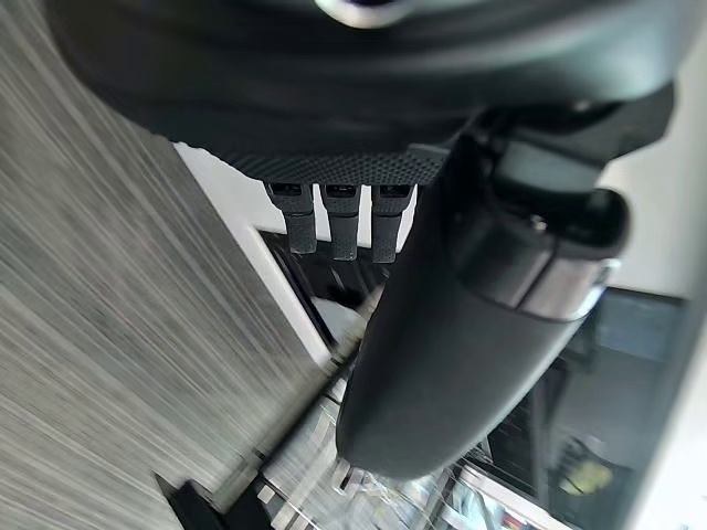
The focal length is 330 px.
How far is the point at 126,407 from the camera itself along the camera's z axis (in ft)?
2.198

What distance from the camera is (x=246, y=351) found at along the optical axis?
859 millimetres

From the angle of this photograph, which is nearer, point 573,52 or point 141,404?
point 573,52

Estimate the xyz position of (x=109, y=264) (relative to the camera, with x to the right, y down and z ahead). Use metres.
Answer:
(-0.482, -0.033, 0.607)

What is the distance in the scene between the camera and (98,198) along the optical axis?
1.882 feet

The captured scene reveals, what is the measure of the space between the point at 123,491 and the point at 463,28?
0.961 metres

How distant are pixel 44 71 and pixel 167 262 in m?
0.351

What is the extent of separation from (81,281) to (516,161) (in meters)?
0.752

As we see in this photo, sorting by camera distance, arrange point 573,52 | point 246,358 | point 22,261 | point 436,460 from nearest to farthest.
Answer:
point 573,52
point 436,460
point 22,261
point 246,358

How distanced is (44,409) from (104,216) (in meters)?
0.350

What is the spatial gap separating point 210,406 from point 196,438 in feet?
0.259

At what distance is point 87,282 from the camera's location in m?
0.585

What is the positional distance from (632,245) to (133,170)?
74.4 centimetres

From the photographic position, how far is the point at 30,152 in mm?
495

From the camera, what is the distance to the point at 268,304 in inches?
34.88

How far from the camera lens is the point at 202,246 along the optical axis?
2.402 ft

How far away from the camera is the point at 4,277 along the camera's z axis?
501 mm

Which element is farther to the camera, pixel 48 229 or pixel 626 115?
pixel 48 229

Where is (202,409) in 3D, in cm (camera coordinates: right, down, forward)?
(-40.7, 30.6, 79.8)

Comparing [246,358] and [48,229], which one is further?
[246,358]

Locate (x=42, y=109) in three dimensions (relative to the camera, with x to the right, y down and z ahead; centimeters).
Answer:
(-50.7, -26.6, 49.6)

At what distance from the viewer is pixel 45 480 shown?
1.893ft

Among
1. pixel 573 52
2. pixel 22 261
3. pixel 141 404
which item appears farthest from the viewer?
pixel 141 404
